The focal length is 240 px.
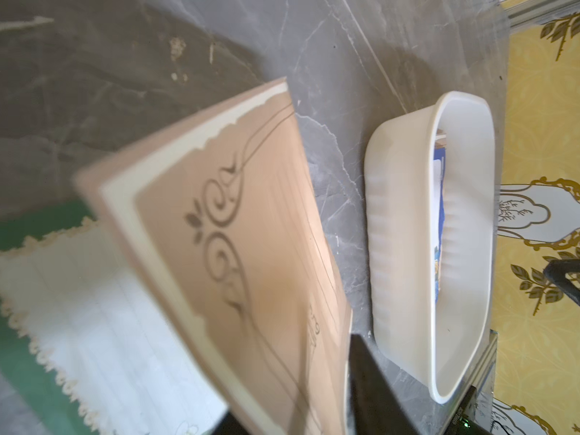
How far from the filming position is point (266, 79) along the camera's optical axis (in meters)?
0.15

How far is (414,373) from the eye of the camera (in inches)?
7.59

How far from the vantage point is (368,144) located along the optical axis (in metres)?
0.21

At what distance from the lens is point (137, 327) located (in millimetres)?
118

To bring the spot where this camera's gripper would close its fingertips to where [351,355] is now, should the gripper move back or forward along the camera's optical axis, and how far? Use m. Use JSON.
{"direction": "back", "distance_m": 0.017}

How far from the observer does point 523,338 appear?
57.1 centimetres

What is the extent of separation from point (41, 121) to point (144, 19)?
2.22 inches

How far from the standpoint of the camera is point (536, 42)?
488mm

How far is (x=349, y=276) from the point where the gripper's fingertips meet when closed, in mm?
123

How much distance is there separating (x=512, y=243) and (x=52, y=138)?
807 millimetres

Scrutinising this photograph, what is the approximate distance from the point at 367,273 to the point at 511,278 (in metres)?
0.61

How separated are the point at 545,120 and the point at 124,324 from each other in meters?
0.80

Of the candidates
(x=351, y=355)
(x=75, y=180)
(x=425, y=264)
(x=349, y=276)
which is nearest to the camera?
(x=351, y=355)

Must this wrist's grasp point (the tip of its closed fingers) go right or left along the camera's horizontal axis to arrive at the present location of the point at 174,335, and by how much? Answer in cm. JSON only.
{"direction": "left", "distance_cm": 6.5}

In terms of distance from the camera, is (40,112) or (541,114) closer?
(40,112)

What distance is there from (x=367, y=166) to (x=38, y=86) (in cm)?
19.4

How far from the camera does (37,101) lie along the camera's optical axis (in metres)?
0.09

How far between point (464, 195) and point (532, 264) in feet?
1.57

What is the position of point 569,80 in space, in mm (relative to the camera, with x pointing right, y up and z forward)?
(600, 275, 457)

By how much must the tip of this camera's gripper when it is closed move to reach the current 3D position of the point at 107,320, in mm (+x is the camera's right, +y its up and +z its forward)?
(-85, 7, 15)

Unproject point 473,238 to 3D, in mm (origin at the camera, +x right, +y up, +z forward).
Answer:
(220, -23, 271)

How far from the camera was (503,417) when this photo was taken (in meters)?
0.62

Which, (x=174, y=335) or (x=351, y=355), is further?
(x=174, y=335)

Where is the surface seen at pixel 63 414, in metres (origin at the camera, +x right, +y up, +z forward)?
(-0.088, -0.072, 0.106)

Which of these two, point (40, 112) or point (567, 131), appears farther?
point (567, 131)

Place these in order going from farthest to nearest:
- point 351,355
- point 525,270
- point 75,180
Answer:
point 525,270
point 75,180
point 351,355

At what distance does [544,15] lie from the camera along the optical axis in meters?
0.46
